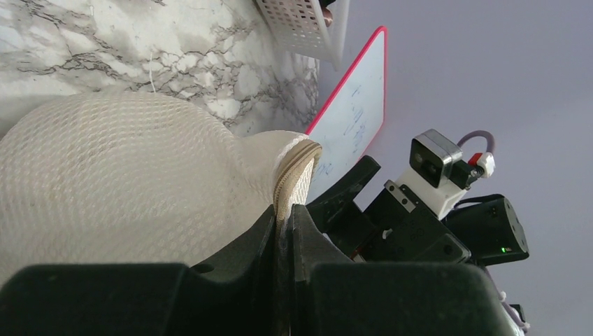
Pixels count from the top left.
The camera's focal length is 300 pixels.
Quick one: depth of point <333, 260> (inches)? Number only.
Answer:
3.1
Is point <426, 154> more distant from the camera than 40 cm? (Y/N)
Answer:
N.
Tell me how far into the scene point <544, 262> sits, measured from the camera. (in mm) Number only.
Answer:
713
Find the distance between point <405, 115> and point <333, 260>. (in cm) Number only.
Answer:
76.8
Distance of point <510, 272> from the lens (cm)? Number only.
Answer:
74.1
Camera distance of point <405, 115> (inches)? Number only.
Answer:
30.7
